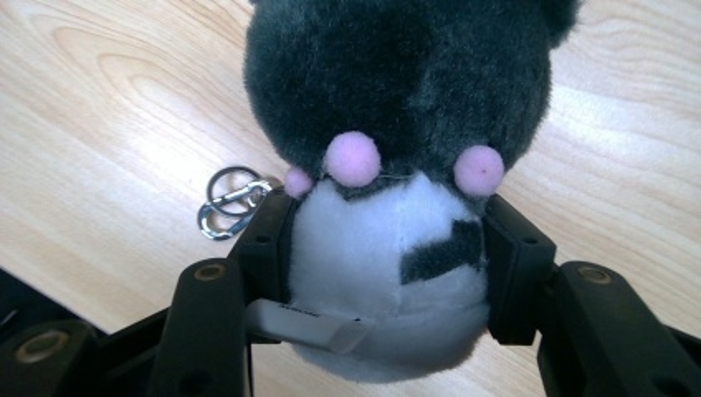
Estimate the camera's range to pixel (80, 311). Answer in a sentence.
I'd estimate 8.4 inches.

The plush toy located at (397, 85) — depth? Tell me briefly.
Approximately 2.8 inches.

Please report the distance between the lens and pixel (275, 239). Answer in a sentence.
The camera is 3.0 inches from pixel (275, 239).

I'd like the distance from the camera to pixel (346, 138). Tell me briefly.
Depth: 2.9 inches.

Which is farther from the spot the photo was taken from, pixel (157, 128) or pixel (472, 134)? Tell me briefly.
pixel (157, 128)

